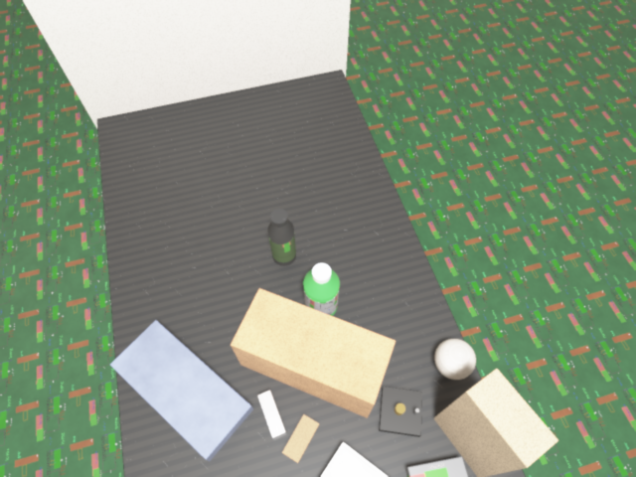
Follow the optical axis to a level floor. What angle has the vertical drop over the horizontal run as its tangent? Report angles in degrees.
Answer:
60
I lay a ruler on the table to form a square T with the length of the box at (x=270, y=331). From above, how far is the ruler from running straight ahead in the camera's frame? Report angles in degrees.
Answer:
22
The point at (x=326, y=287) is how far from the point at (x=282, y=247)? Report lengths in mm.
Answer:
131
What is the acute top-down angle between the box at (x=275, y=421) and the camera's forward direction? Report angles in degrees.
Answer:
23
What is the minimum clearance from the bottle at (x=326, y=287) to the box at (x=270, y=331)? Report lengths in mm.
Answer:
25
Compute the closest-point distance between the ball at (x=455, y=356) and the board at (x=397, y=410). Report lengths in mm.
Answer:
45
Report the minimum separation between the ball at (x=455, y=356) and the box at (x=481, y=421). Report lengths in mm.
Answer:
26
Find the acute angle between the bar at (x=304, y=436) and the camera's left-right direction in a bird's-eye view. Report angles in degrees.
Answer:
60
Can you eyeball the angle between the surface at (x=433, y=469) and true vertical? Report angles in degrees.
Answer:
90
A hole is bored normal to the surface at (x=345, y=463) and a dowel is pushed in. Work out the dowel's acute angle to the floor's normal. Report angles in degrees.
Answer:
0
